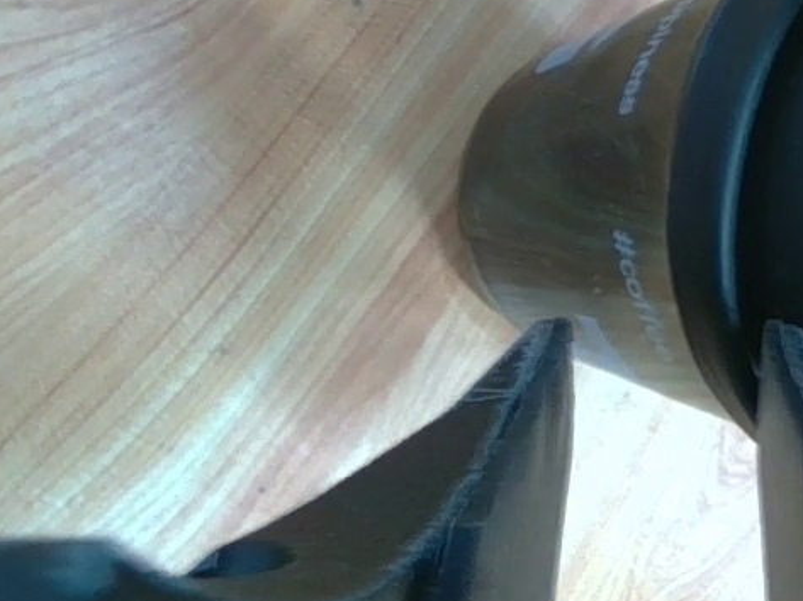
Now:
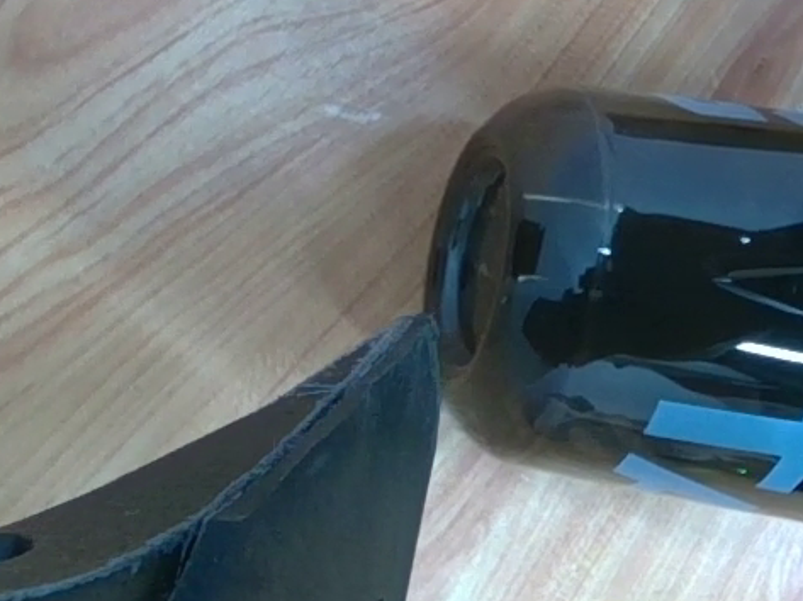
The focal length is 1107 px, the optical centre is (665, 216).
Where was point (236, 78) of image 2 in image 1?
out of view
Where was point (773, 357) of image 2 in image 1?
moved
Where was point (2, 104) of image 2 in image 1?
out of view
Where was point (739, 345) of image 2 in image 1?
moved
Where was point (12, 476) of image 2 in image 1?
out of view
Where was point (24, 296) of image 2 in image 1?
out of view
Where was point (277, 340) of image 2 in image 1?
out of view
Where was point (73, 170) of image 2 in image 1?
out of view
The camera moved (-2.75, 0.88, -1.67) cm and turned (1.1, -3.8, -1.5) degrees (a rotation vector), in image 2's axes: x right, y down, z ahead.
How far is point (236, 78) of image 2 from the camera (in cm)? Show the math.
Match in image 1: out of view, so can't triangulate
Depth by eye ≈ 19.4 cm
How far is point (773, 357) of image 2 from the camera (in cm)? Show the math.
Match in image 1: it moved, so can't triangulate
Depth by eye ≈ 17.3 cm
